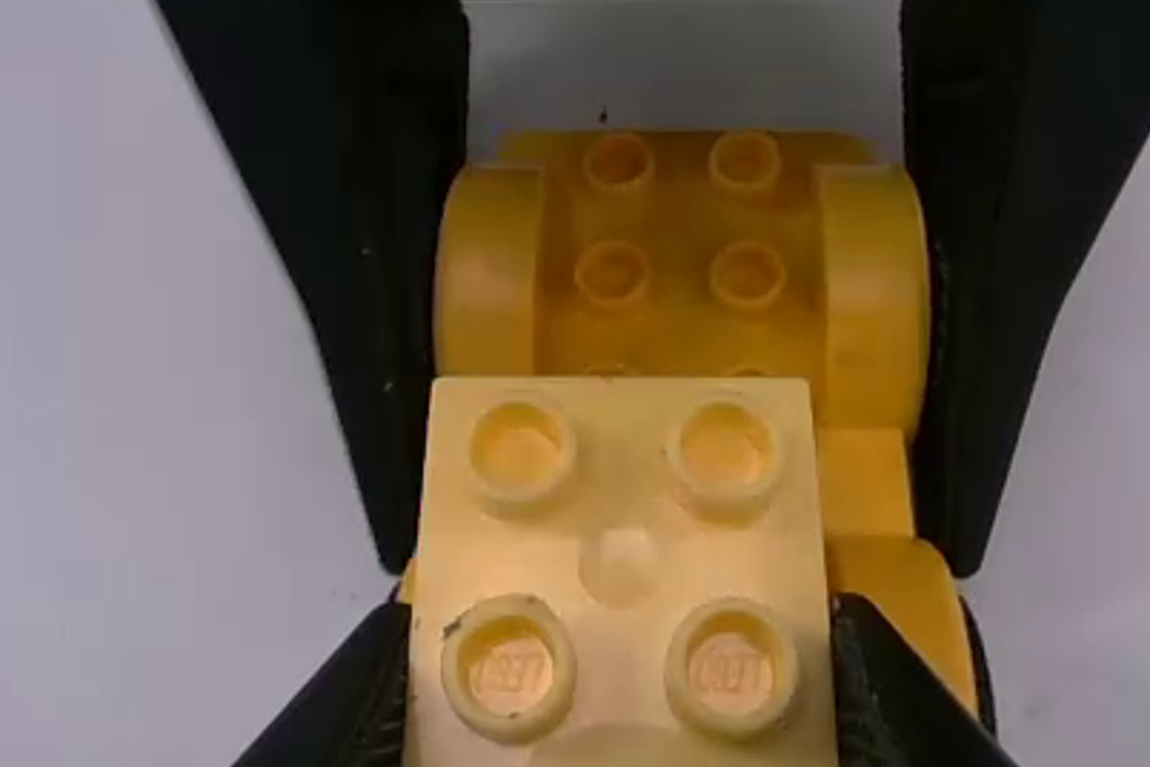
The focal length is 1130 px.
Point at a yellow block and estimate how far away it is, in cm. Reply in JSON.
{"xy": [622, 702], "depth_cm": 8.2}
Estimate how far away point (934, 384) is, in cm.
12.2
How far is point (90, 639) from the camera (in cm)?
13.9
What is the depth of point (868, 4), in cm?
18.4
